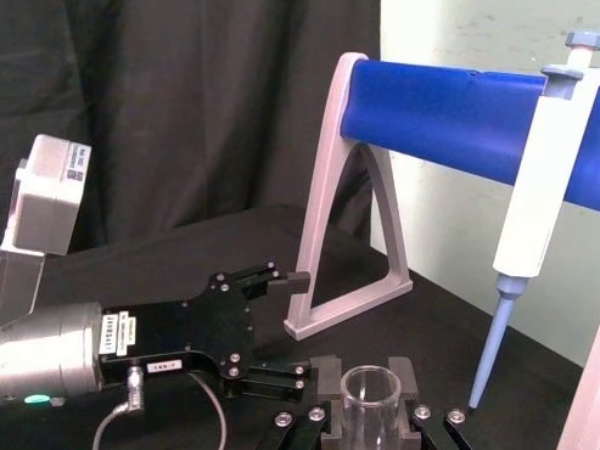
Give me the range from the camera to the surface at (411,88).
a. 37.0 cm
b. 56.6 cm
c. 86.7 cm
d. 132.7 cm
-> a
Looking at this photo, would you say the surface at (195,354) is nearer to the camera than the surface at (523,202)?
a. No
b. Yes
-> a
how far the surface at (407,209) from the surface at (225,31)
a. 35.4 cm
b. 14.3 cm
c. 22.5 cm
d. 55.9 cm
-> d
Estimate how far from the lens the surface at (595,82) is.
a. 24.3 cm
b. 67.2 cm
c. 40.4 cm
d. 14.6 cm
-> a
what depth is the surface at (532,417) at
a. 55.6 cm
b. 39.2 cm
-> b
